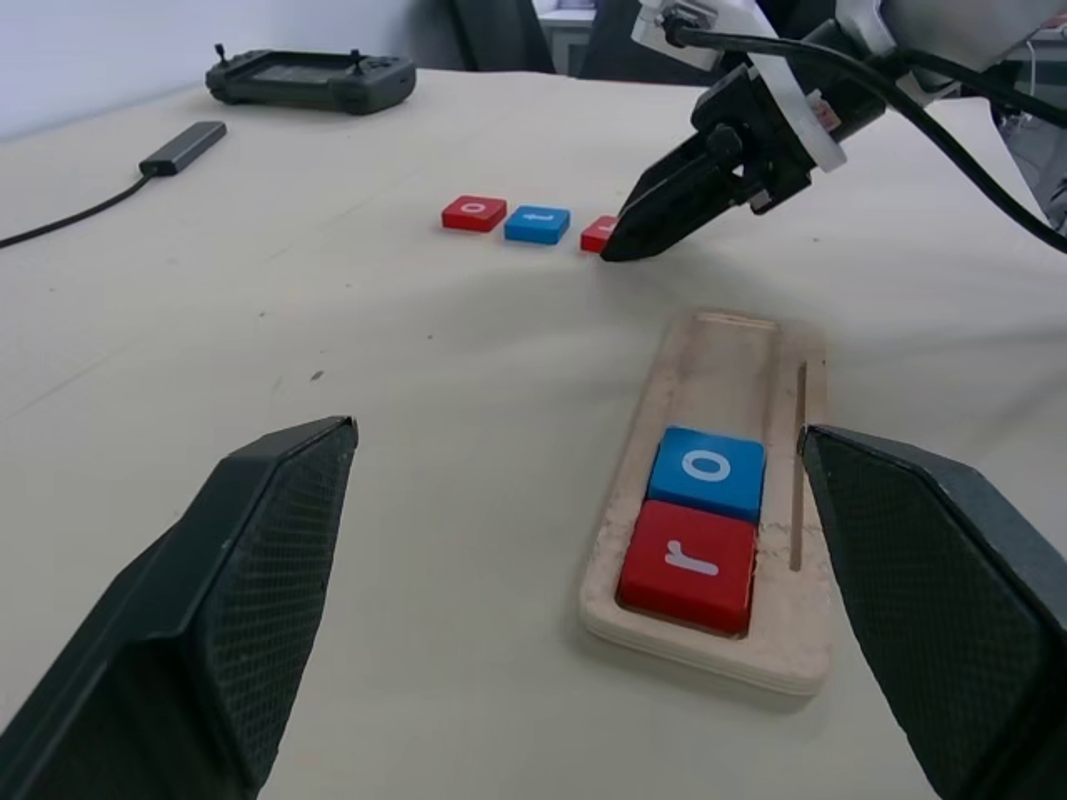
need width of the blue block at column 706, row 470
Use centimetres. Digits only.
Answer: 3.0
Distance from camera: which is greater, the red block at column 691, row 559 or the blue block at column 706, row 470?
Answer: blue block
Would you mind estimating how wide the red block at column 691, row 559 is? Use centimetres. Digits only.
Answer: 3.0
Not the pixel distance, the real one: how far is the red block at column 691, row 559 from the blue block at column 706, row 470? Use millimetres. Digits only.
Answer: 34
